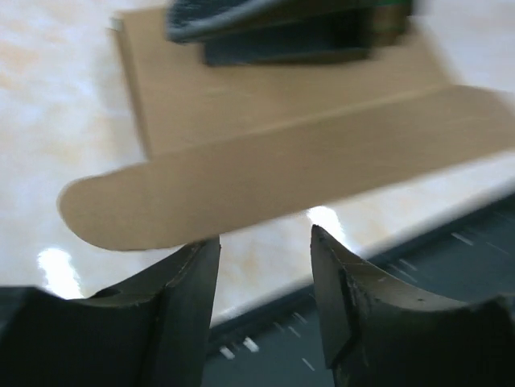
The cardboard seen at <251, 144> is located 1.7in from the end effector's fingertips.
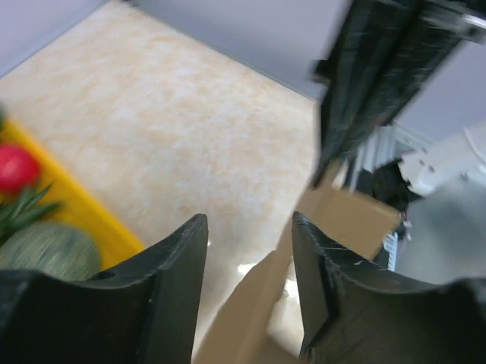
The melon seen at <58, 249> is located 11.8in from the end effector's fingertips.
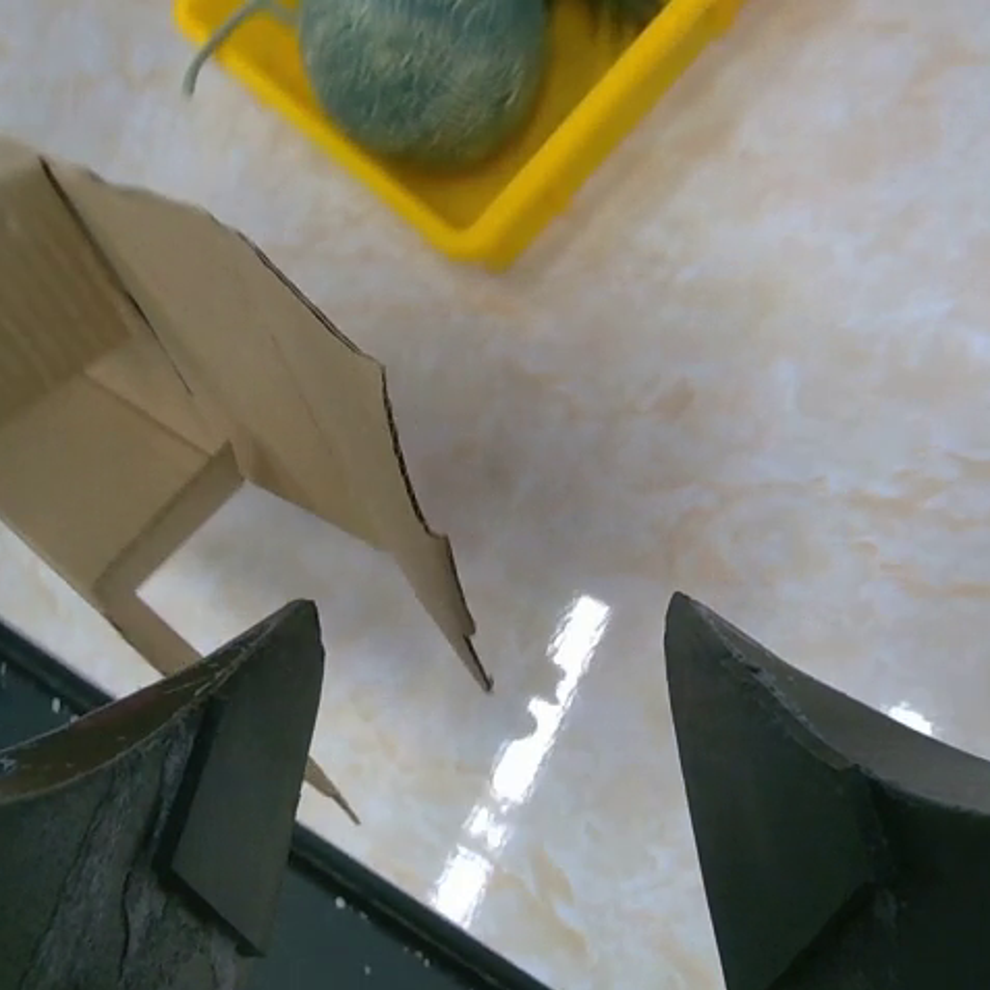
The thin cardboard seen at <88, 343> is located 4.1in from the end effector's fingertips.
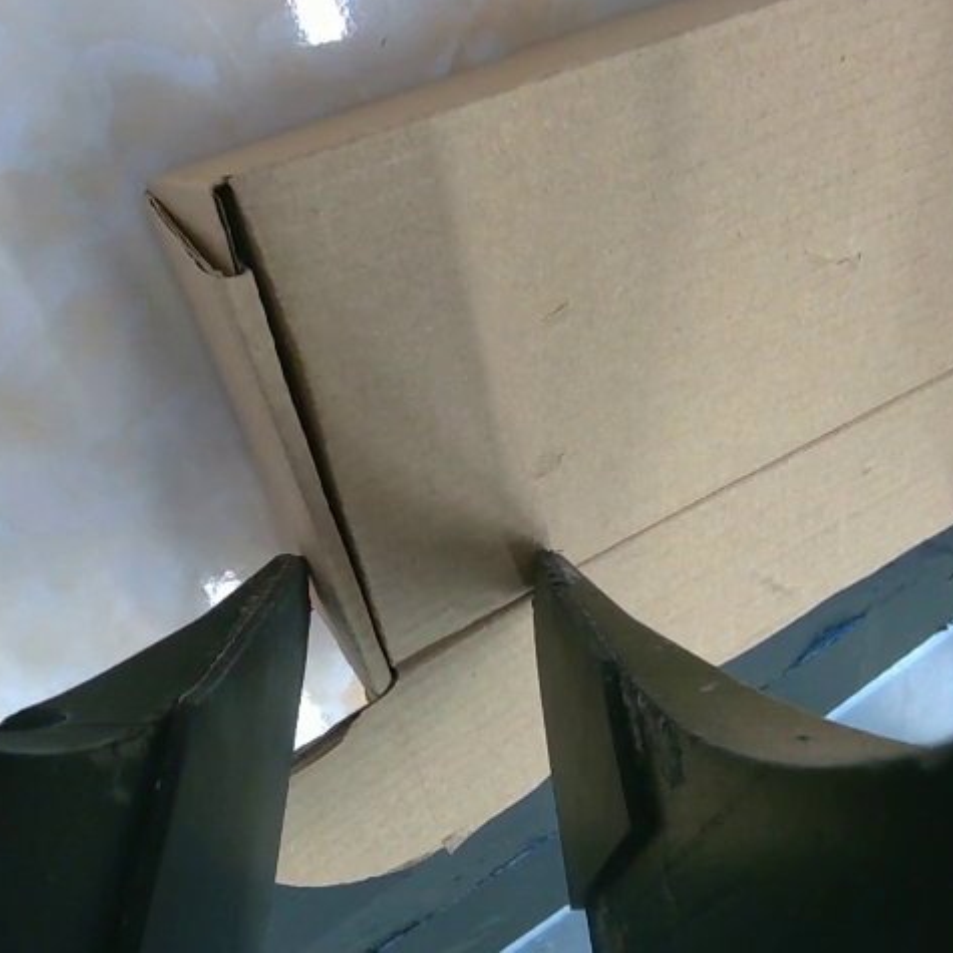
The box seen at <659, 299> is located 2.6in from the end effector's fingertips.
